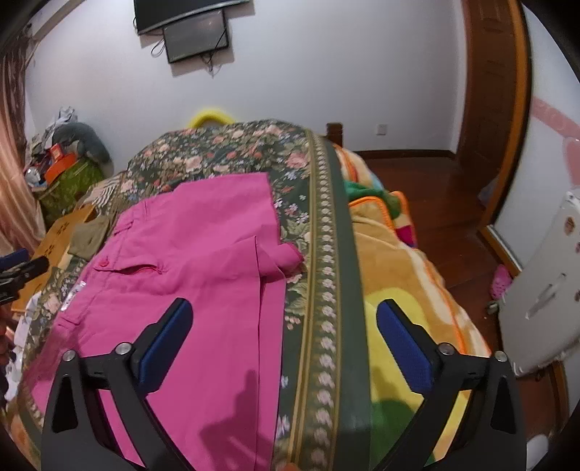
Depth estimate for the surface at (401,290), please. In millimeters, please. 242mm, roughly.
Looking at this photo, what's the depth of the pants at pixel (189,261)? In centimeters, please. It's roughly 26.3cm from the lens.
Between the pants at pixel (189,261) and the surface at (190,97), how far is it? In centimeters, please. I get 142.7cm.
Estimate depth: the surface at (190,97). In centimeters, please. The surface at (190,97) sits about 117.4cm away.
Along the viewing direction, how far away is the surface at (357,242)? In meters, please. 0.301m or so.
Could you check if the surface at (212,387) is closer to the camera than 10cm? no
